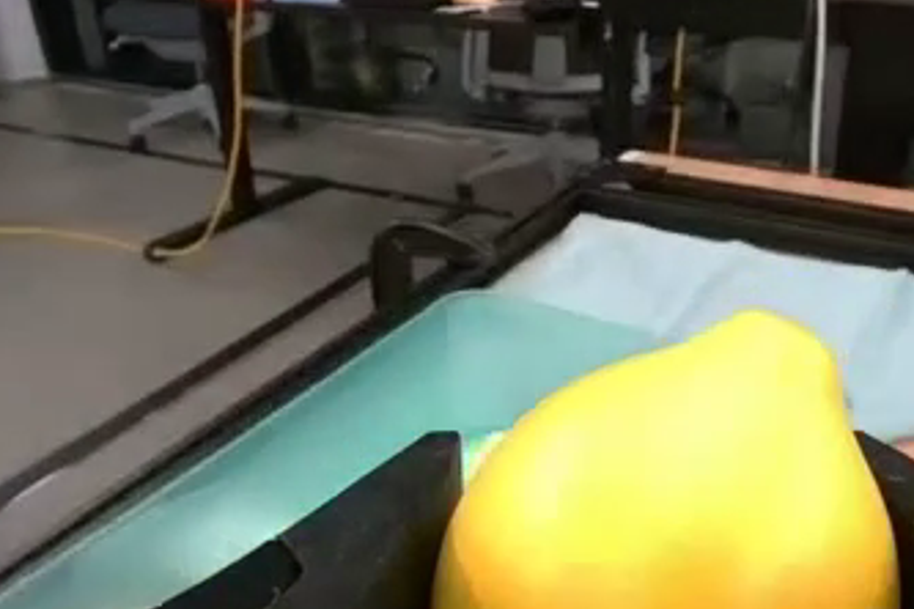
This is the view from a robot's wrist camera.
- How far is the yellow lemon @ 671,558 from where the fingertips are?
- 0.041 m
